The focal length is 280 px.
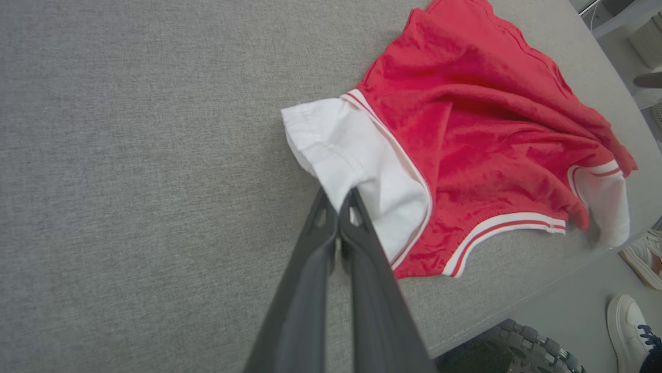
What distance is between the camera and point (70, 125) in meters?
0.153

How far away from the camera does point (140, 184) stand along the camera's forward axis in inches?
6.24

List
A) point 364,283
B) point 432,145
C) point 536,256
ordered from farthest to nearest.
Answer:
point 536,256
point 432,145
point 364,283

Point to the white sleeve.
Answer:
(357, 147)

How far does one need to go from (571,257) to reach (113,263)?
1.290 feet

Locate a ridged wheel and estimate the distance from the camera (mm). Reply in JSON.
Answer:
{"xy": [531, 352], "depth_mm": 434}

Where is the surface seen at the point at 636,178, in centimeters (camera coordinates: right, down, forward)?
(41.4, -1.0, 35.9)

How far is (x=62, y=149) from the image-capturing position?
14.9 cm

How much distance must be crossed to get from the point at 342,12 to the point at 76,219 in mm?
252

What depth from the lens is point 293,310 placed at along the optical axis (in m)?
0.060

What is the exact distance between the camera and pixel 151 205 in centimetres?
15.8

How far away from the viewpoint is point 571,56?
382mm

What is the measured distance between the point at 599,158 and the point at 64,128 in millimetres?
432

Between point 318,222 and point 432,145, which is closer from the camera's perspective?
point 318,222

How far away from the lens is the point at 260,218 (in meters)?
0.177

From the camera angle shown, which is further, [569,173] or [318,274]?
[569,173]

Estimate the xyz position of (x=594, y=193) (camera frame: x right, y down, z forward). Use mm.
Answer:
(276, 8, 283)

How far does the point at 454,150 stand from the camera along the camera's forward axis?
0.235 metres

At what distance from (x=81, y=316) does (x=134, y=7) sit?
201 mm
